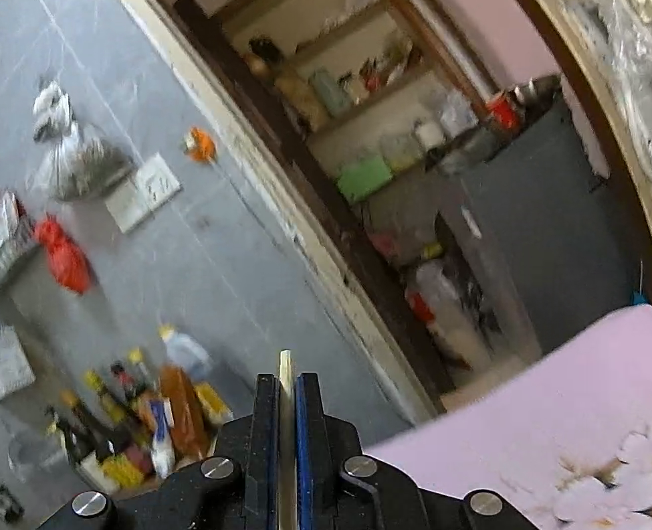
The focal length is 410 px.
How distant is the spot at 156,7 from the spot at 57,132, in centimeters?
approx 33.5 cm
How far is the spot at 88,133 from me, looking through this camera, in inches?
Depth: 26.9 in.
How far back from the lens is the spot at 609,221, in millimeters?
Approximately 1038 mm.
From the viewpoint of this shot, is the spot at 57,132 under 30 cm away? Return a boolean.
false
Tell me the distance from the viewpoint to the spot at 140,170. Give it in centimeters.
74.5 cm from the camera.
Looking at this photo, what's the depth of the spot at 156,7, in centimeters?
Close to 69.1 cm.
